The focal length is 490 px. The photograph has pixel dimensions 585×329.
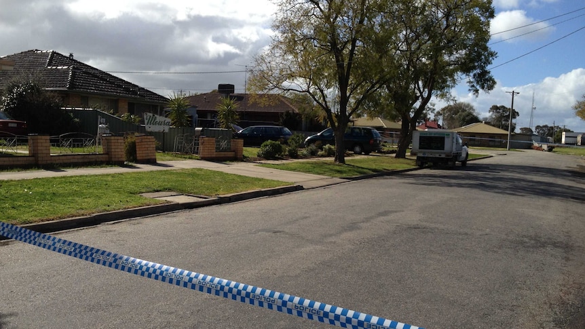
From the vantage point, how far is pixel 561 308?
5.23 metres

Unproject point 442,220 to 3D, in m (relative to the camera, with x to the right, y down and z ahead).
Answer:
(3.02, 1.12, 9.94)

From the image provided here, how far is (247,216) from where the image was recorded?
32.1 feet

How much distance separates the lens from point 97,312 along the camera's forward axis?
15.1ft

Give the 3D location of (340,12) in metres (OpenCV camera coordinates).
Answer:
(2.07, -6.57, 21.36)

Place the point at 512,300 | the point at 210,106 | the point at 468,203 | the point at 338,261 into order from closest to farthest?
the point at 512,300 < the point at 338,261 < the point at 468,203 < the point at 210,106

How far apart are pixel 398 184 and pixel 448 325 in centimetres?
1254

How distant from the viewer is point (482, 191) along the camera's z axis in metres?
15.4

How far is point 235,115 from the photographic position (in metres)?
28.9

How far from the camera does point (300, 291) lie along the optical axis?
534 centimetres

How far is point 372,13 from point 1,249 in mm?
18230

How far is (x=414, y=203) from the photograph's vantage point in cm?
1216

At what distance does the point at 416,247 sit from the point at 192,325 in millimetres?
4204

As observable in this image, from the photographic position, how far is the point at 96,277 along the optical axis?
563 centimetres

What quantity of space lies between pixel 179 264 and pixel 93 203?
4201mm

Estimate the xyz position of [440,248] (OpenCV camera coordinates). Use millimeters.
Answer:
(2246, 1281, 7523)

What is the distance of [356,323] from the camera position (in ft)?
10.4

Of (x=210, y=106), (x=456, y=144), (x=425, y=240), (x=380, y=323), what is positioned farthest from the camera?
(x=210, y=106)

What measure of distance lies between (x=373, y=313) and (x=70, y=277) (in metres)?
3.38

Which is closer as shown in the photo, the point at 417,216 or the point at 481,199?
the point at 417,216

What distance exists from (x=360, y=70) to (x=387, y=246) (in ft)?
52.0

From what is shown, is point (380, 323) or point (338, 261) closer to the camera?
point (380, 323)

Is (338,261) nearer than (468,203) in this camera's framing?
Yes
